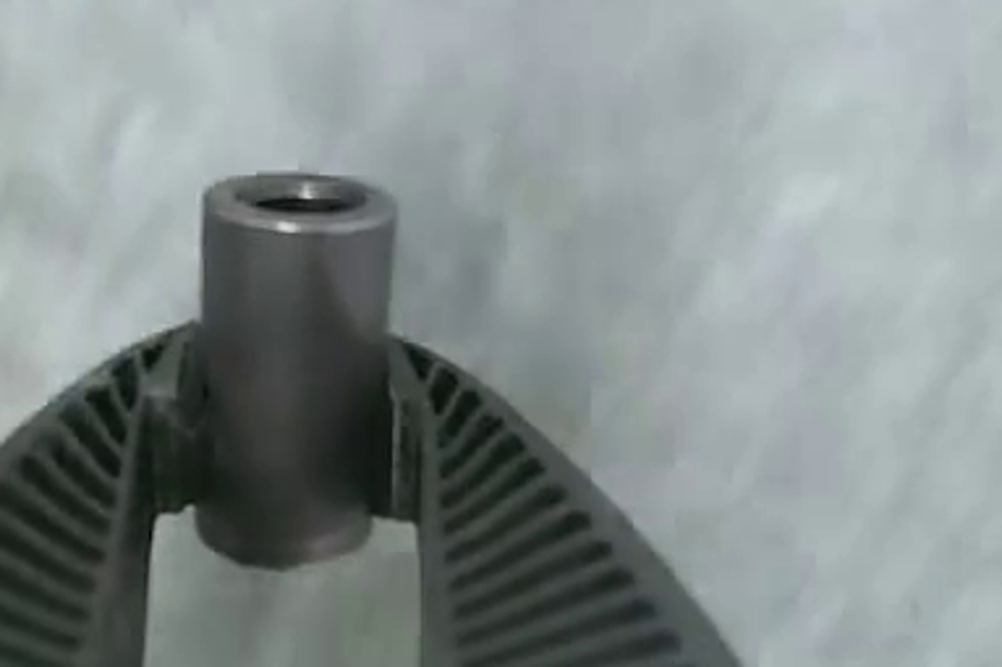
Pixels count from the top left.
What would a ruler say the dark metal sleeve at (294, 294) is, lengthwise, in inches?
approximately 1.6 in
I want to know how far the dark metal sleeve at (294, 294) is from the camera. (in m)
approximately 0.110 m
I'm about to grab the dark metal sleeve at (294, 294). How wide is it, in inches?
approximately 0.7 in
